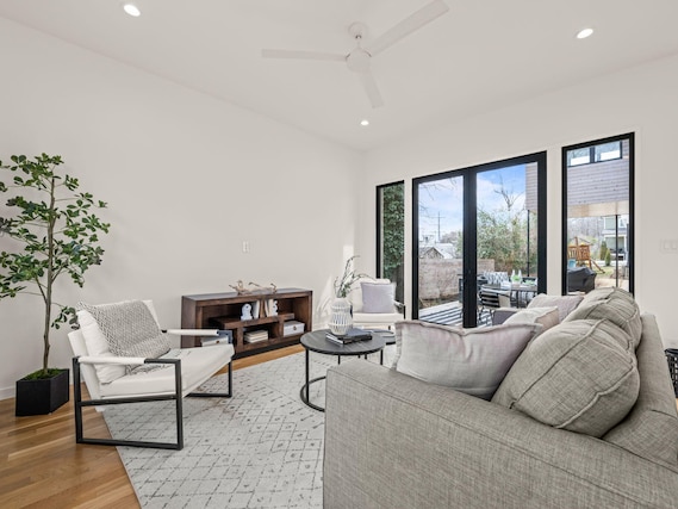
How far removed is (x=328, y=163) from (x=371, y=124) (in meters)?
0.88

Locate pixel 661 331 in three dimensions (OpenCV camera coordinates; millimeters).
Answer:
(2844, 682, 2913)

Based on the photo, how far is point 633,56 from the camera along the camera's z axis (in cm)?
289

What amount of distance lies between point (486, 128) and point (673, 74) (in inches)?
62.3

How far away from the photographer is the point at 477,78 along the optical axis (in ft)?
10.5

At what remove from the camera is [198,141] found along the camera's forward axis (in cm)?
348

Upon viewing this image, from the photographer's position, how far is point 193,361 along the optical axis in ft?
6.89

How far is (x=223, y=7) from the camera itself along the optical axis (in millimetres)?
2290

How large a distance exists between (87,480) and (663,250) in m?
4.47

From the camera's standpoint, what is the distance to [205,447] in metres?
1.84

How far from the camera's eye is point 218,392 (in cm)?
254

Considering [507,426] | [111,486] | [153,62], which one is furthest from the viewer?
[153,62]

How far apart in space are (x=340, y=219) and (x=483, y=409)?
4.30 meters

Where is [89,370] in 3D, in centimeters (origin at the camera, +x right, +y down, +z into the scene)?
(-144, 67, 185)

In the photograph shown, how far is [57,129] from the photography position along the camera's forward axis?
264 cm

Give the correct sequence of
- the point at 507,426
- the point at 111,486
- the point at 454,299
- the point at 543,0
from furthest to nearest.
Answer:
the point at 454,299 → the point at 543,0 → the point at 111,486 → the point at 507,426

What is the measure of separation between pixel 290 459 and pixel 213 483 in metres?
0.39

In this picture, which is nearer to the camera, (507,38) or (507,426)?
(507,426)

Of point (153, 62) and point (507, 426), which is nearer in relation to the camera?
point (507, 426)

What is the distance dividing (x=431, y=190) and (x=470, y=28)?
7.88 feet

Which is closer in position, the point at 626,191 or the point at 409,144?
the point at 626,191

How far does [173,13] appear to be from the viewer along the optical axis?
235cm

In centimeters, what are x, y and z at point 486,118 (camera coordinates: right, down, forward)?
(180, -167, 401)
